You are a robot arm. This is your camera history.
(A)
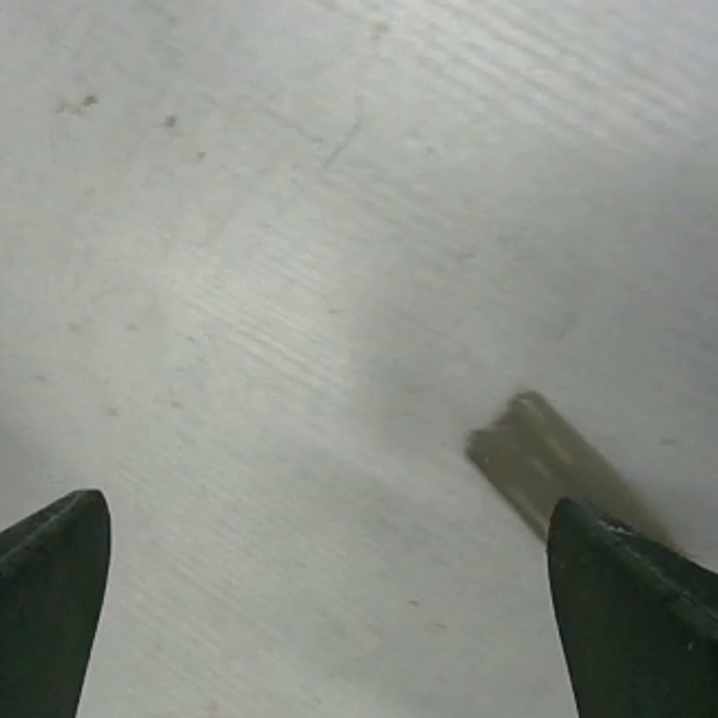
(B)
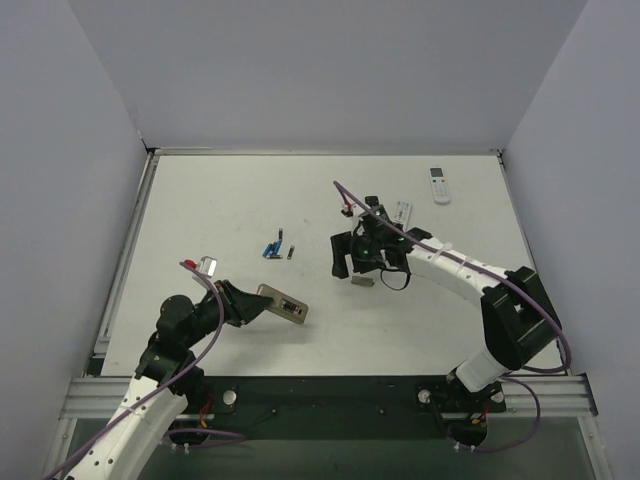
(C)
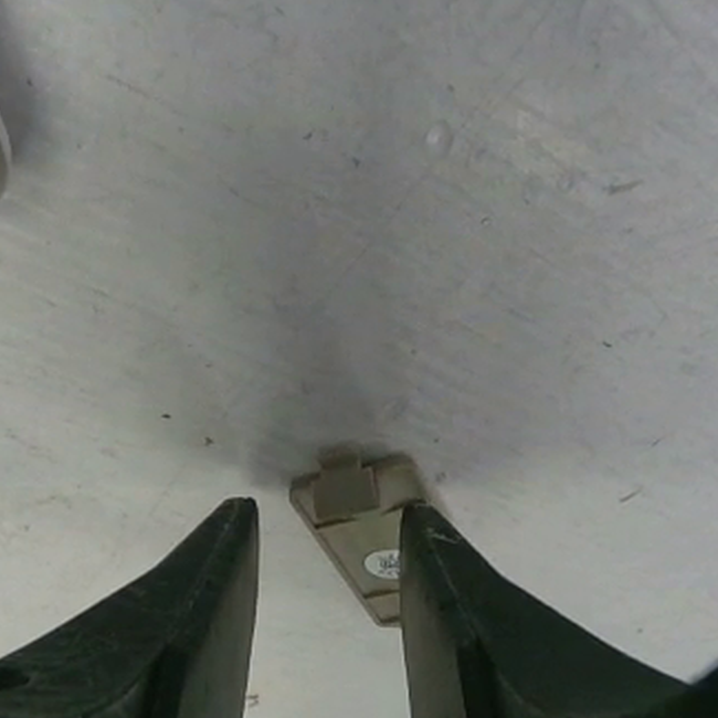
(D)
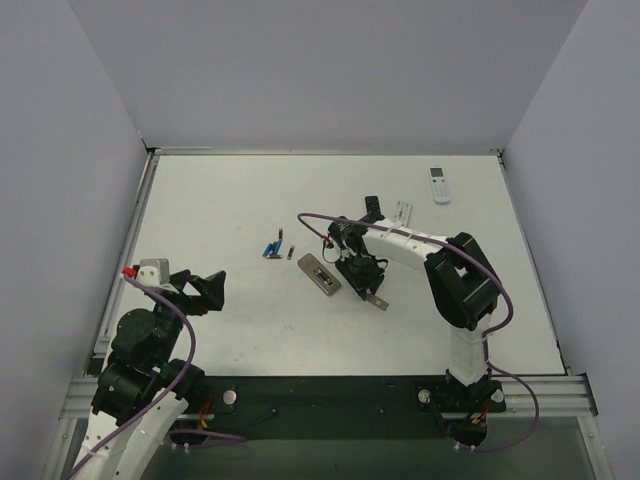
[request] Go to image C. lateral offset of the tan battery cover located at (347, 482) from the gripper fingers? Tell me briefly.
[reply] Just about 0.4 cm right.
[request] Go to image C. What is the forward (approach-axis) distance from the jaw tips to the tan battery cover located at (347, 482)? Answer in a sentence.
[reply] I'd say 0.7 cm.
